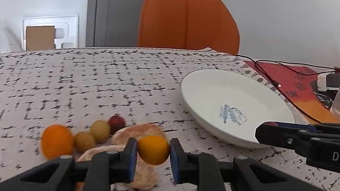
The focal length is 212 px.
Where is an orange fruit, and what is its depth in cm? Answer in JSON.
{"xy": [153, 149], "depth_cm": 13.9}
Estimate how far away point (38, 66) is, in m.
0.38
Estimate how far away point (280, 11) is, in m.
0.92
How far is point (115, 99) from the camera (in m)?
0.33
